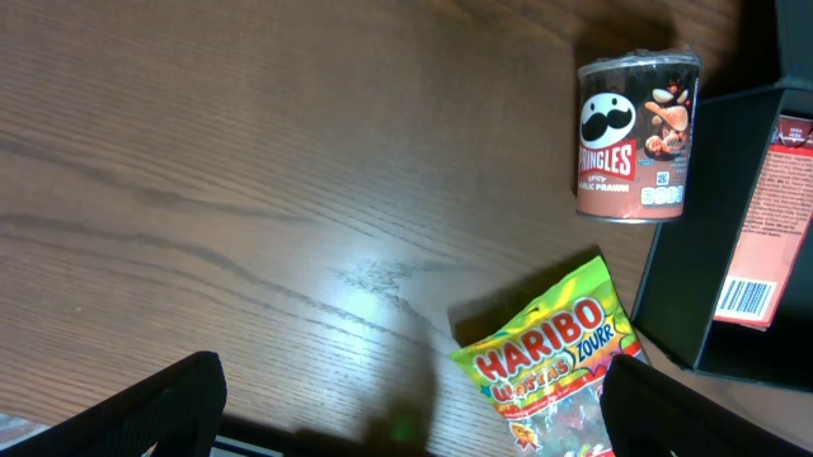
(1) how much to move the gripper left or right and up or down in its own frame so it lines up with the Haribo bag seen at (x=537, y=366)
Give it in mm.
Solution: Right by 102 mm, down by 168 mm.
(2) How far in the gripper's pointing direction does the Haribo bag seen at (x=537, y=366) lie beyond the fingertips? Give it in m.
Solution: 0.173 m.
